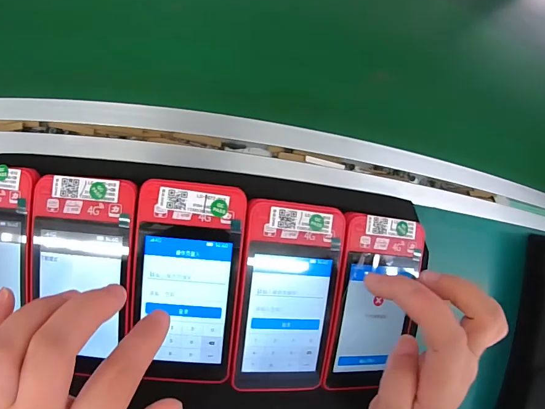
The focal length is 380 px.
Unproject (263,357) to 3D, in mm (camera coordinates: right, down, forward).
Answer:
(-4, 92, 217)

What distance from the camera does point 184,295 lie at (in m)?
0.21

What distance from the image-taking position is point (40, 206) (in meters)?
0.18

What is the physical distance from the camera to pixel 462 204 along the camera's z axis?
0.29m

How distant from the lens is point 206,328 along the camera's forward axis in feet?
0.69

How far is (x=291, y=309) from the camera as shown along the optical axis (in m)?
0.22

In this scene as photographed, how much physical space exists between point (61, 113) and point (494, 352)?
0.43 m

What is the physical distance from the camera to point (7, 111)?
20.9 cm

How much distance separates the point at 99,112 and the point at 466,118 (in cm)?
53.9

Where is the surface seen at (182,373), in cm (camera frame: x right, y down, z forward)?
(-5.3, 10.1, 20.6)

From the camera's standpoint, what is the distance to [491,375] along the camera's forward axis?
30.8cm

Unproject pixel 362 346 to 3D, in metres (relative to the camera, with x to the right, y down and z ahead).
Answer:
(0.061, 0.093, 0.234)

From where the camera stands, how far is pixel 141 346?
0.15 meters

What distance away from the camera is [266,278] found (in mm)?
216

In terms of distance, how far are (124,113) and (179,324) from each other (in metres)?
0.14

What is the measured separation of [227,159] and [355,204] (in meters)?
0.09
